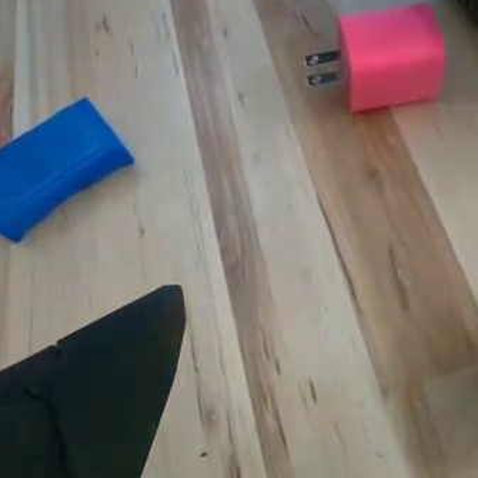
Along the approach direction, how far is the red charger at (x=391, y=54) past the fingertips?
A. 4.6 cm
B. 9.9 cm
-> B
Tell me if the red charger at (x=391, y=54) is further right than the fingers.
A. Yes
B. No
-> A
